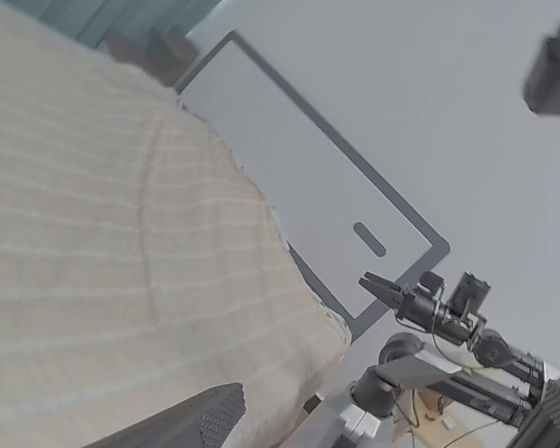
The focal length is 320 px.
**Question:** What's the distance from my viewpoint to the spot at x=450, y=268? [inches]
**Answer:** 38.3 in

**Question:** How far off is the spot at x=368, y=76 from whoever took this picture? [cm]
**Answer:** 119.5 cm

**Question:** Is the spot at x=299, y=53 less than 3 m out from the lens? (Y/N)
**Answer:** Y

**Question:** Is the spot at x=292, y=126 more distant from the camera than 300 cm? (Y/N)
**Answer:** N

